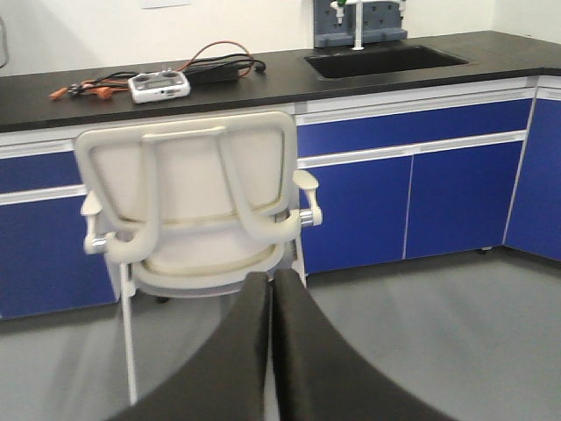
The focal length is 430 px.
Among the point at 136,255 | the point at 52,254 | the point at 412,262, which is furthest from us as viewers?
the point at 412,262

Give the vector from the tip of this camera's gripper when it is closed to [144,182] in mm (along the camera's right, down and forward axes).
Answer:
(-250, -45, 741)

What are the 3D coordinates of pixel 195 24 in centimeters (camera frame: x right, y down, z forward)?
(-30.2, -68.3, 178.7)

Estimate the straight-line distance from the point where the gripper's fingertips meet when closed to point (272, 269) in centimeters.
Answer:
98.3

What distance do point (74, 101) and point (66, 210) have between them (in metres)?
0.338

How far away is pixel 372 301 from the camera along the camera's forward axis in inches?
60.36

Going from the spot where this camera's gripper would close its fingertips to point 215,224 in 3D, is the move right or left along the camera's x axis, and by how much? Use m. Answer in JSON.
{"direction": "left", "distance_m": 0.117}

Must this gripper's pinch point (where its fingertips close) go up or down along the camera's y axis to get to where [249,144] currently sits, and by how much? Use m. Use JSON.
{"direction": "up", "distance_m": 0.122}

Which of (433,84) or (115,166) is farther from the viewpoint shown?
(433,84)

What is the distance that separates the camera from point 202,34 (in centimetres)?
180.7

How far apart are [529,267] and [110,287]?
1514 millimetres

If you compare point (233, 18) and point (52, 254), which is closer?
point (52, 254)

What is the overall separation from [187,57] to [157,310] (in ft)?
3.407

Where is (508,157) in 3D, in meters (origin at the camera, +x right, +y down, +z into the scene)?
(0.816, -0.112, 1.476)

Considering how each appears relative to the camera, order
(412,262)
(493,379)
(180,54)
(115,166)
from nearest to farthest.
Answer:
(115,166)
(493,379)
(412,262)
(180,54)

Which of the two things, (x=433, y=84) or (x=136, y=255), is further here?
(x=433, y=84)

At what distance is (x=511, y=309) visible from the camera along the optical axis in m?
1.445

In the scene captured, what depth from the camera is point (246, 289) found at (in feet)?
0.334

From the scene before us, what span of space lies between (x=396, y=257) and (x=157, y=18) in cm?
133.0

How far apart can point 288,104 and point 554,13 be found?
1.125m

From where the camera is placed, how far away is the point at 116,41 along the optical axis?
1.764 metres

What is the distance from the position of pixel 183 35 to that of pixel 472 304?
1.505 m

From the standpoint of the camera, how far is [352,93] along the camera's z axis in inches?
50.28

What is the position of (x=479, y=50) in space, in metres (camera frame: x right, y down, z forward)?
(0.775, -0.515, 1.593)

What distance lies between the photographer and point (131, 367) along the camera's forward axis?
3.766 ft

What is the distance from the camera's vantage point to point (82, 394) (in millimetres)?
1278

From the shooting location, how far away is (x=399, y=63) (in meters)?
1.721
